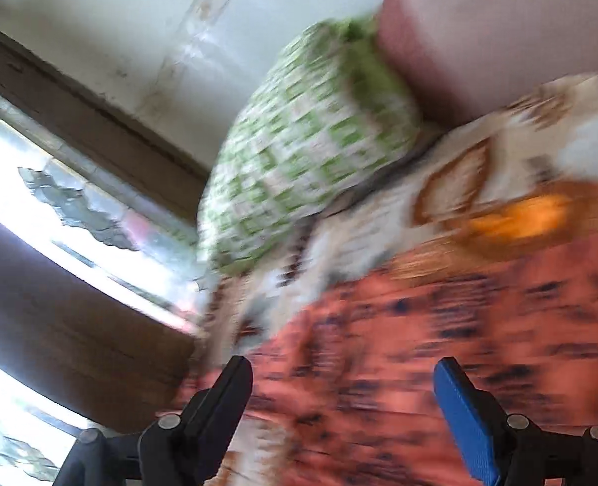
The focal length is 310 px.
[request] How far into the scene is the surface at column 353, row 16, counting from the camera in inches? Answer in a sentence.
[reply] Looking through the camera, the surface at column 353, row 16 is about 21.5 inches away.
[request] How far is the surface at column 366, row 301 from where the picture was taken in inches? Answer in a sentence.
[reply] The depth of the surface at column 366, row 301 is 12.1 inches.
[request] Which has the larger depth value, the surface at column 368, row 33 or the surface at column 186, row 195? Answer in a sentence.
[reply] Of the surface at column 368, row 33 and the surface at column 186, row 195, the one farther from the camera is the surface at column 186, row 195.
